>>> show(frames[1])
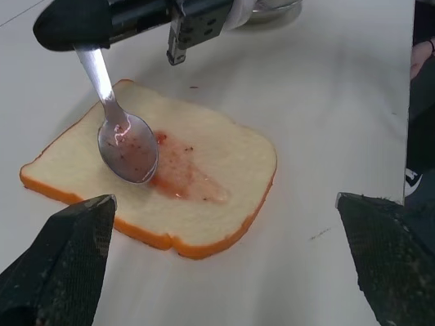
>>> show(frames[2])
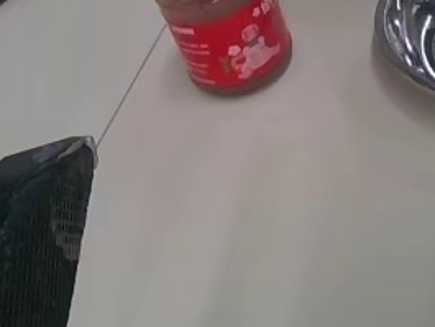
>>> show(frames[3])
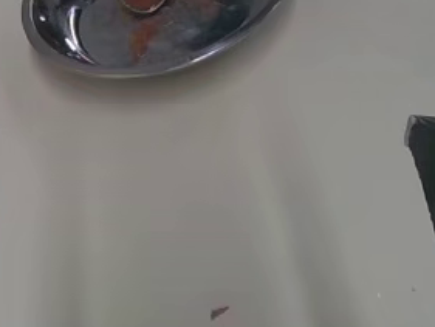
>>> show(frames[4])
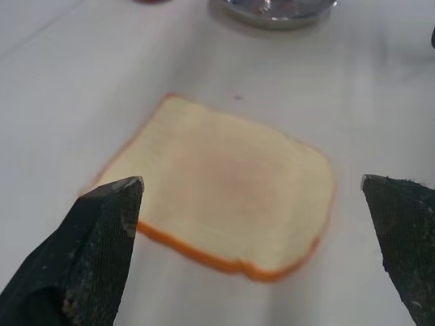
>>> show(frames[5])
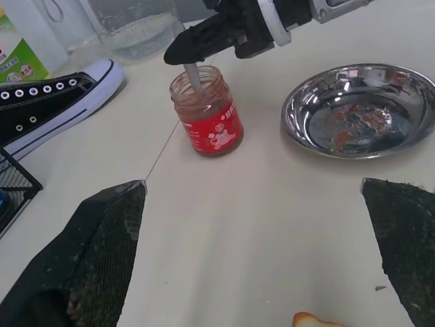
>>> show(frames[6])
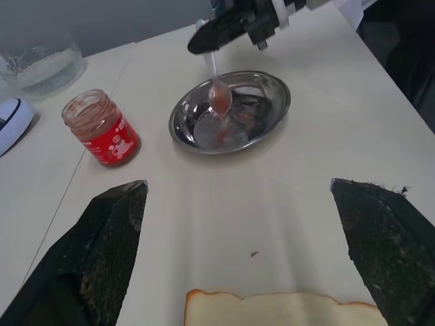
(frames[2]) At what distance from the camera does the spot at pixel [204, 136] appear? 338 mm.
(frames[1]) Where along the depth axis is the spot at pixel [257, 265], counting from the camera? 180 mm.
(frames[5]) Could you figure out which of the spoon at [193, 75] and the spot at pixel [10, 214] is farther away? The spot at pixel [10, 214].
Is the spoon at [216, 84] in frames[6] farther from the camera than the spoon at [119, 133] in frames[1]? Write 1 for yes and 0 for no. 1
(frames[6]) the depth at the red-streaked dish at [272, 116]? 301 mm.
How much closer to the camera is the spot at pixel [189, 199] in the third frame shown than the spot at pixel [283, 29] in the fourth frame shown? 92 mm.
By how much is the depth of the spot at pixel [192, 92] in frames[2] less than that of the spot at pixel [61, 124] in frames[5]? 137 mm.
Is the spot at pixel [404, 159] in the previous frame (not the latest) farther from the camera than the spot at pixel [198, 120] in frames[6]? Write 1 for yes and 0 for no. 0
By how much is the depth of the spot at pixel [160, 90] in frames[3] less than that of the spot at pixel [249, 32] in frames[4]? 55 mm.
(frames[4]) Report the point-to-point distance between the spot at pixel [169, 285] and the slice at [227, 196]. 65 mm.
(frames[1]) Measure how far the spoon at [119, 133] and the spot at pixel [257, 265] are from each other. 108 mm.
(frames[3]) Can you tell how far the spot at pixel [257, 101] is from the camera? 271 mm.
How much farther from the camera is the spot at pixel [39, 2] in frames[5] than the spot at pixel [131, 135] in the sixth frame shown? 231 mm.
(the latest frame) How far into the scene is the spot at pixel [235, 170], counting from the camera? 279 mm.
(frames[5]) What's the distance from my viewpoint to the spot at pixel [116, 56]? 628 mm.
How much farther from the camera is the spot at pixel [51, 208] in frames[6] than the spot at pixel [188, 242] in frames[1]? 153 mm.
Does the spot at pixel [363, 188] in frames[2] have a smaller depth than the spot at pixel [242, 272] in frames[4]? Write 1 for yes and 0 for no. 0
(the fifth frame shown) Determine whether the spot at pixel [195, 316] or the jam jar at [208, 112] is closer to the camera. The spot at pixel [195, 316].
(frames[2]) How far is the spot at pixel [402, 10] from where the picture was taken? 319 mm.
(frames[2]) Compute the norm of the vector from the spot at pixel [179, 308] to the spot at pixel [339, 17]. 189 mm.
